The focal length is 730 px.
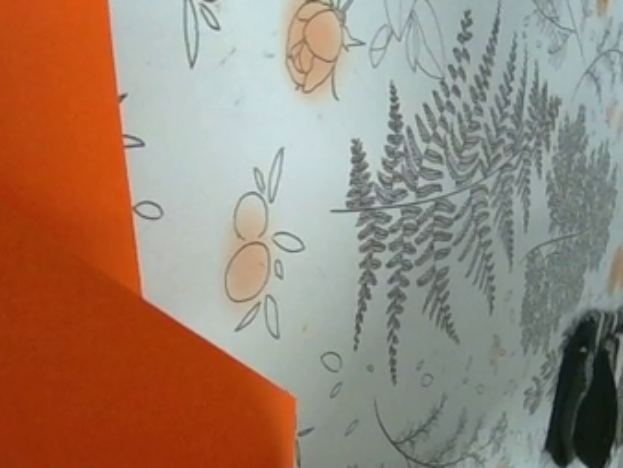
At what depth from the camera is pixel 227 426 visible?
0.081m

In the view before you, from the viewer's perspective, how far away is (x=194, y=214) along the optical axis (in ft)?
0.379

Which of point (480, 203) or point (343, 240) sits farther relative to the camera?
point (480, 203)

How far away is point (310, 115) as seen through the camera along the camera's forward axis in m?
0.139

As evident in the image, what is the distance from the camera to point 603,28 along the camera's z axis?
320 millimetres

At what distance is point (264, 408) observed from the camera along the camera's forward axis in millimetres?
85

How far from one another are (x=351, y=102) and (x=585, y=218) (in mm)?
231

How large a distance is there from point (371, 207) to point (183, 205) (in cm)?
6.3

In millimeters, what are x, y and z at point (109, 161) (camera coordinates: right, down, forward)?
(-27, -10, 96)

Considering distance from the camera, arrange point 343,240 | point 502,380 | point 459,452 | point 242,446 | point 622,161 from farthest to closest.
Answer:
point 622,161 → point 502,380 → point 459,452 → point 343,240 → point 242,446

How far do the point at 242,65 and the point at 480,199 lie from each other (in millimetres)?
123

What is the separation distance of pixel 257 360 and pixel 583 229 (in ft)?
0.839

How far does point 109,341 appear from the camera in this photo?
68 mm

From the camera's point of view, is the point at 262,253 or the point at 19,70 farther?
the point at 262,253

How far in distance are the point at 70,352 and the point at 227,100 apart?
6.2cm

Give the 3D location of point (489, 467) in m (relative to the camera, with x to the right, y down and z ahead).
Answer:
(0.069, 0.090, 0.282)

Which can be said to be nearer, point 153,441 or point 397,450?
point 153,441

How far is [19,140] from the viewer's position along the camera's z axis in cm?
7.9

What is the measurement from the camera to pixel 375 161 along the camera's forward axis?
164 mm

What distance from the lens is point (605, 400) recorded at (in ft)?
1.259

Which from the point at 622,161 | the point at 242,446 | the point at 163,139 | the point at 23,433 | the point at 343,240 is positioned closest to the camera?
the point at 23,433

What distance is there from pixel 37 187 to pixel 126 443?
3.2 cm

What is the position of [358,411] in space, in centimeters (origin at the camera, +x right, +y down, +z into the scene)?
(1.1, 4.3, 17.8)
